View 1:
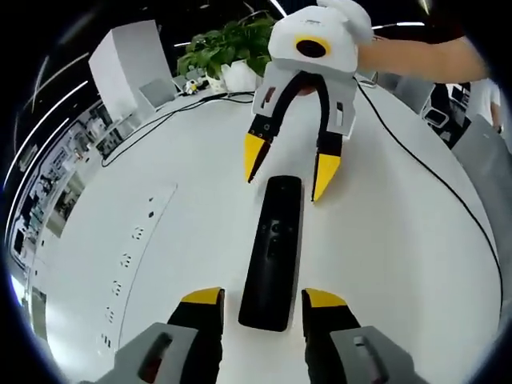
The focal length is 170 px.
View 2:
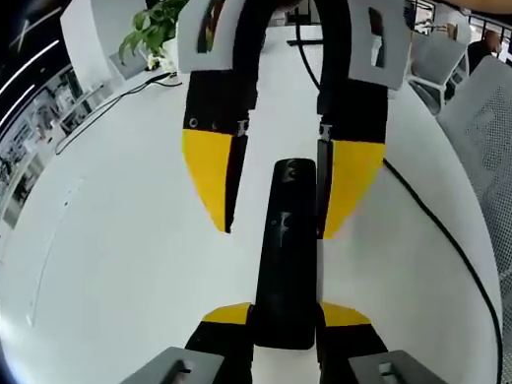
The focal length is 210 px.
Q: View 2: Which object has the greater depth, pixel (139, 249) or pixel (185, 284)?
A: pixel (139, 249)
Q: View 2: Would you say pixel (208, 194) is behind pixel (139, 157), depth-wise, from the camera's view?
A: no
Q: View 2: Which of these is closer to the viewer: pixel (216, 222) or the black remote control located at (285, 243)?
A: pixel (216, 222)
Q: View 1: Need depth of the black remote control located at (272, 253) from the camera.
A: approximately 13.8cm
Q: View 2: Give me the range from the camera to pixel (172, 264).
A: approximately 16.1cm
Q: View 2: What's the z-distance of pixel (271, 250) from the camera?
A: approximately 14.1cm
